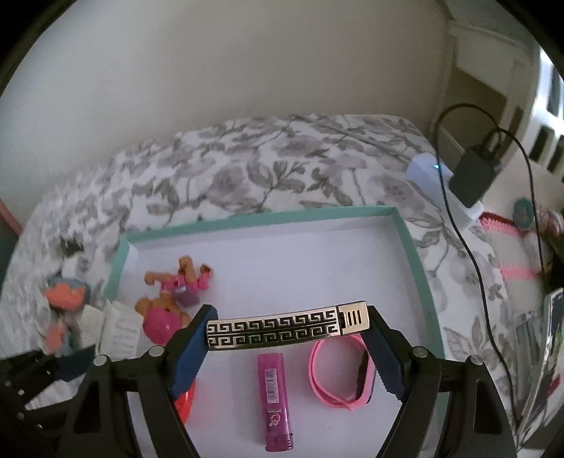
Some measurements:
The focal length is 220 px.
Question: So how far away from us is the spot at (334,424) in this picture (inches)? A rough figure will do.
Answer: Around 5 in.

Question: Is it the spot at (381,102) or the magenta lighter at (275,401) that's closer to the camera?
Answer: Pretty sure it's the magenta lighter at (275,401).

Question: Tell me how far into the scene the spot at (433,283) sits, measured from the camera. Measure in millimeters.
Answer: The spot at (433,283) sits about 173 mm away.

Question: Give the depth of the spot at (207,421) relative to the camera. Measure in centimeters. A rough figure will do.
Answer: It's roughly 12 cm from the lens.

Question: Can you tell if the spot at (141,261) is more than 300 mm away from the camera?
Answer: No.

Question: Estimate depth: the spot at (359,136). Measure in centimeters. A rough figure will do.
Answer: The camera is 30 cm from the spot at (359,136).

